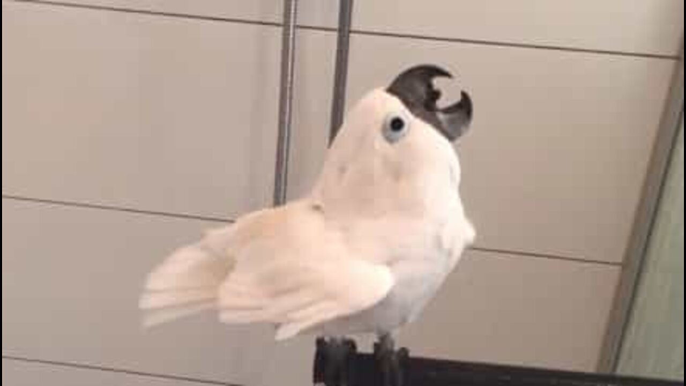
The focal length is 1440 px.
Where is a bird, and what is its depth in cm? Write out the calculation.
Pixel: (342, 232)
Edge pixels: (144, 323), (470, 122)
Apparent span = √((470 − 144)² + (323 − 122)²) = 383 px
Real span ≈ 37.0 cm
Distance from the camera = focal length × real span ÷ apparent span = 1440 × 37.0 ÷ 383 = 139.1 cm
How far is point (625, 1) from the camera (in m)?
1.921
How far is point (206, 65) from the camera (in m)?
2.008
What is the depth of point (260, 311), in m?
1.385
